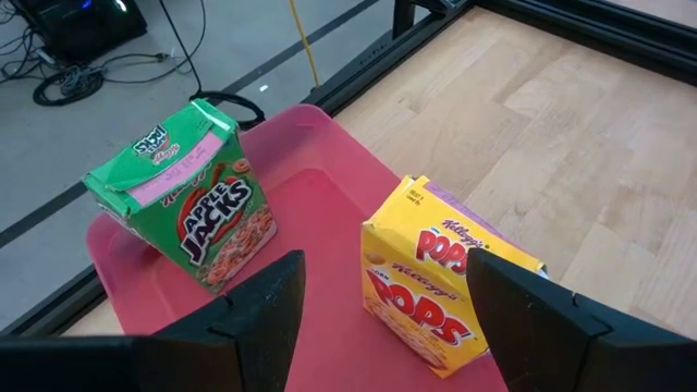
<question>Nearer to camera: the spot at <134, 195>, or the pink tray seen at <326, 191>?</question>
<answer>the spot at <134, 195></answer>
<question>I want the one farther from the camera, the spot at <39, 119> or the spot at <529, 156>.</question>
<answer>the spot at <39, 119></answer>
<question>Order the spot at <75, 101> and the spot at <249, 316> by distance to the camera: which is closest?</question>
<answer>the spot at <249, 316></answer>
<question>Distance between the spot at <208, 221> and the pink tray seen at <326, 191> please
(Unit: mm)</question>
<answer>~119mm</answer>
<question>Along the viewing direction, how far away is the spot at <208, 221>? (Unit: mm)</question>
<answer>~216mm</answer>
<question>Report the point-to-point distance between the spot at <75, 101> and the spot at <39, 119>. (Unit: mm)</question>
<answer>~168mm</answer>
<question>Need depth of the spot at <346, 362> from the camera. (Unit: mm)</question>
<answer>~239mm</answer>
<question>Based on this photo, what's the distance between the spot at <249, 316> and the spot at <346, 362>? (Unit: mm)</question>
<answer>~196mm</answer>
